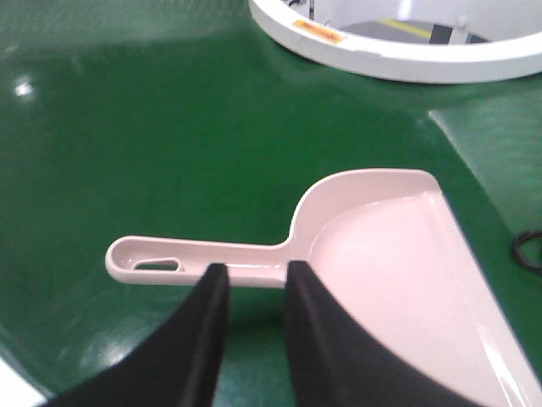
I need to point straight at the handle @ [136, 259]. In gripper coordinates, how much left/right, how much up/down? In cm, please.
7.8 centimeters left / 7.7 centimeters down
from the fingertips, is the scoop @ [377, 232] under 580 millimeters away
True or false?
true
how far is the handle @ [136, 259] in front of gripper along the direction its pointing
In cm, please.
14.3 centimeters
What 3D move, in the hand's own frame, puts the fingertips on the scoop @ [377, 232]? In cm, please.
11.4 centimeters right / 11.1 centimeters down / 23.9 centimeters forward
